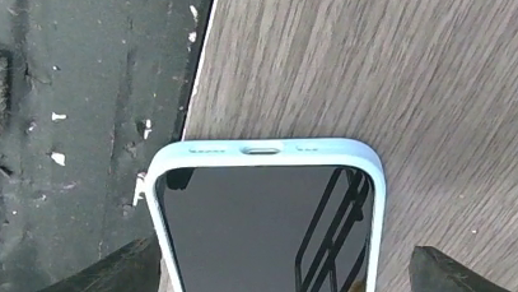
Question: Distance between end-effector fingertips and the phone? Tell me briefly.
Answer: Approximately 3.6 cm.

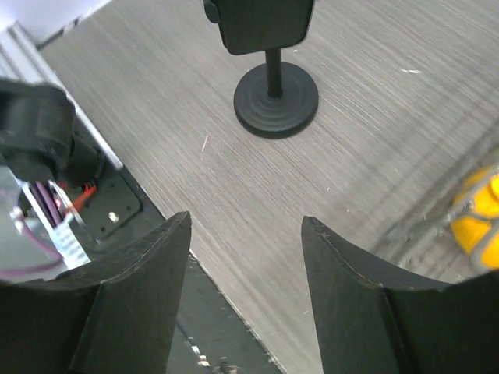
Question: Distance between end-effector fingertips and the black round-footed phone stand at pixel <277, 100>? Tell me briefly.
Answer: Approximately 27.7 cm.

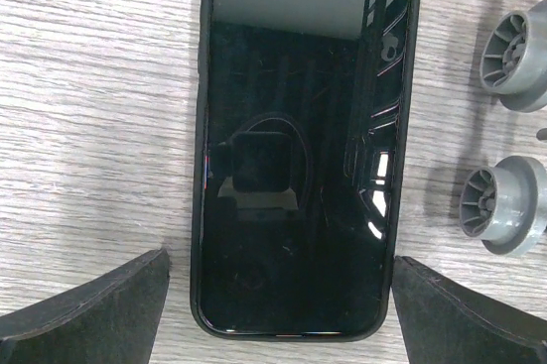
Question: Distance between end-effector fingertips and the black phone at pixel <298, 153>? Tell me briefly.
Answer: Approximately 4.4 cm.

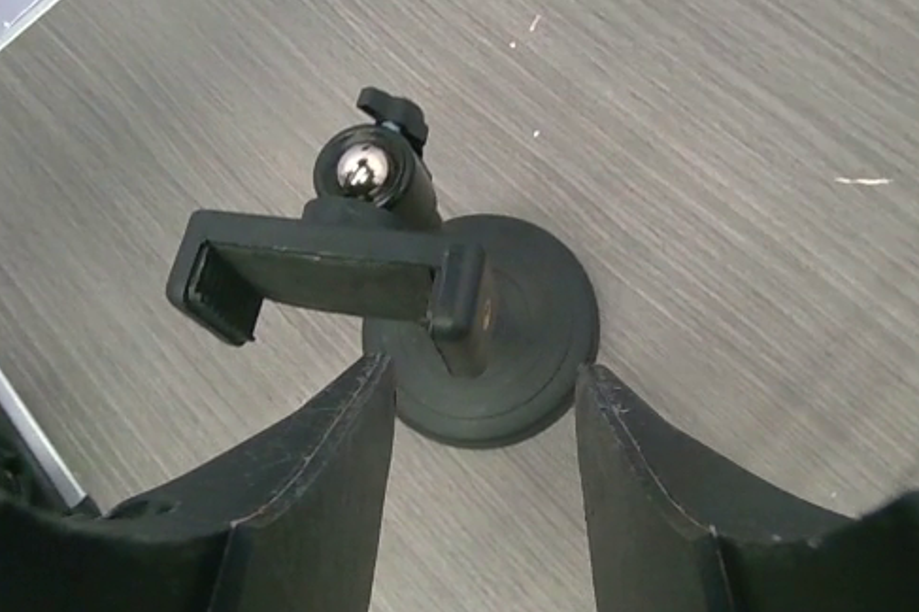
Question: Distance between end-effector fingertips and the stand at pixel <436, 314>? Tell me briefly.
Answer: Approximately 1.9 cm.

